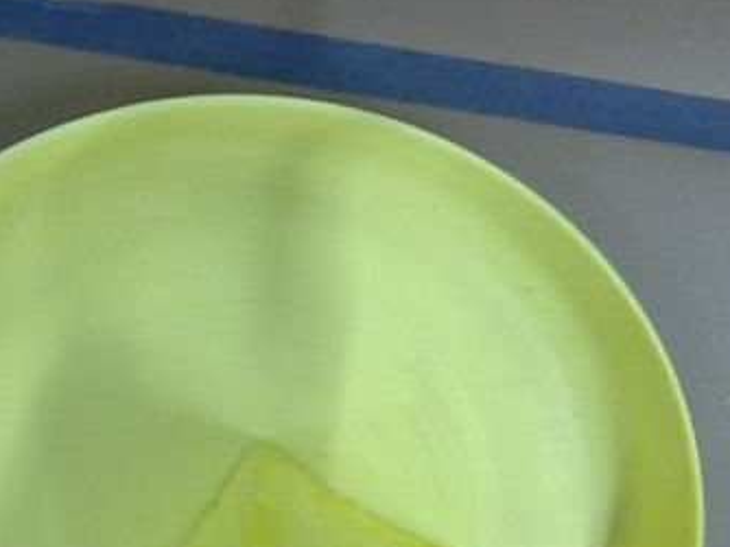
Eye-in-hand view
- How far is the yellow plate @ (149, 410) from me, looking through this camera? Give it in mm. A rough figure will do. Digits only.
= 215
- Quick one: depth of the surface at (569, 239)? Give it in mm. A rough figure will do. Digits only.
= 209
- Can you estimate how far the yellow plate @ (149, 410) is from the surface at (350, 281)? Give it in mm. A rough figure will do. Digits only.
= 52
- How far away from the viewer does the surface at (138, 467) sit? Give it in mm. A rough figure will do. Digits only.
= 217
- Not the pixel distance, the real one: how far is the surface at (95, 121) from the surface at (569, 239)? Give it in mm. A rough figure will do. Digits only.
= 97
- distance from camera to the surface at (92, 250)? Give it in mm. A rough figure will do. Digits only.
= 206
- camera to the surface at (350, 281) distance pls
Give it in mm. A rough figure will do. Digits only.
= 214
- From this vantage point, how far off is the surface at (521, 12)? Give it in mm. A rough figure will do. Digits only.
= 213
